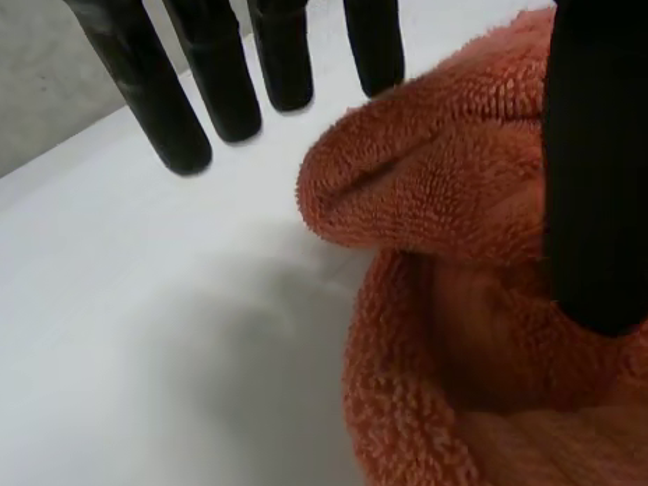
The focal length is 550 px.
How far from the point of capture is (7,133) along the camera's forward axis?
23.76 inches

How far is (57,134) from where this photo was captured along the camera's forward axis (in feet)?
2.082

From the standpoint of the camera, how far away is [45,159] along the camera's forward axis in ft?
1.937

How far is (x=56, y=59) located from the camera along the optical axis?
62.1 centimetres

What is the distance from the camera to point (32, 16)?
60.1 cm

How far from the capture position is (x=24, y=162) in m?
0.617

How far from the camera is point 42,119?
0.622 meters
